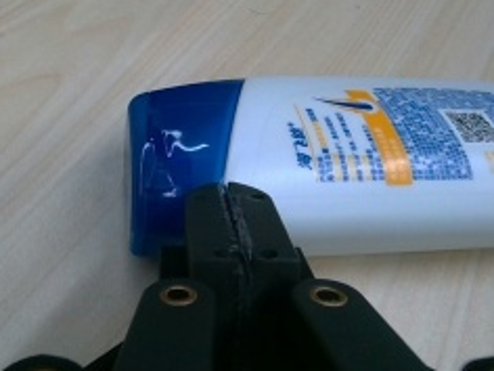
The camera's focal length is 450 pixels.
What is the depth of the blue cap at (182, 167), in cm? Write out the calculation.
Physical size ~ 2.0 cm
Endpoints: (131, 168), (223, 167)
Size in pixels = sqrt((223 - 131)**2 + (168 - 167)**2) = 92 px
Depth = focal length * physical size / size in pixels = 450 * 2.0 / 92 = 9.8 cm
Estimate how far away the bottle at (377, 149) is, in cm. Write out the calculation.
Physical size ~ 4.9 cm
Endpoints: (377, 78), (377, 250)
Size in pixels = 250 - 78 = 172 px
Depth = focal length * physical size / size in pixels = 450 * 4.9 / 172 = 12.8 cm
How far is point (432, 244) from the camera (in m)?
0.131
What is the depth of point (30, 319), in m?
0.120
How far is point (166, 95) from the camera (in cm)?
11.2
